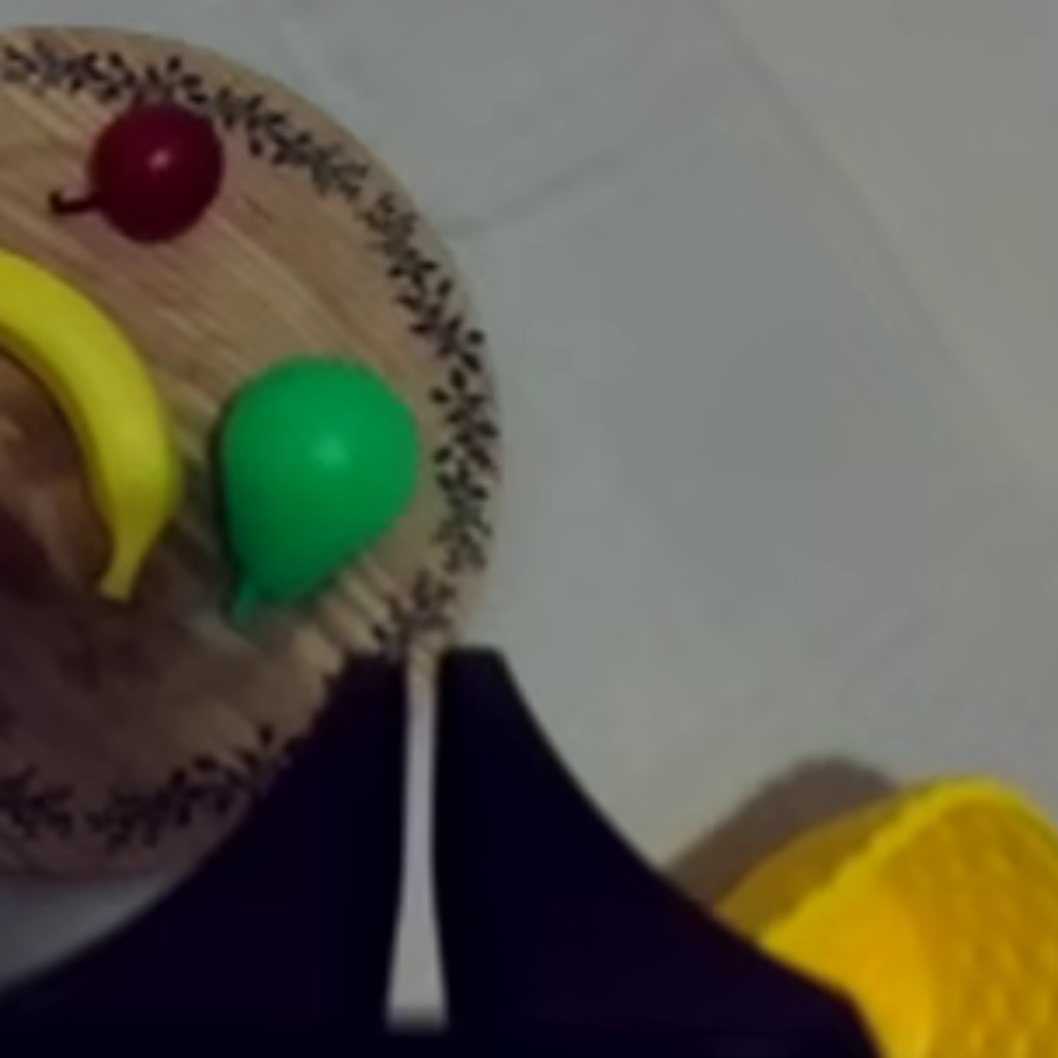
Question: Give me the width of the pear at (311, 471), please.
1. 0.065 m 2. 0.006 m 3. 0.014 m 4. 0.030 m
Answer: 1.

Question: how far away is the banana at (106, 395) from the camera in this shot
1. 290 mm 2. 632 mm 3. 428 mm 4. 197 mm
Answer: 3.

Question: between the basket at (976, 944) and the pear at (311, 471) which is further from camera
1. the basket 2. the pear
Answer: 1.

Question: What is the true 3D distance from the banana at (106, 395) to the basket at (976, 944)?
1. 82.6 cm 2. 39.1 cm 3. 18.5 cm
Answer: 2.

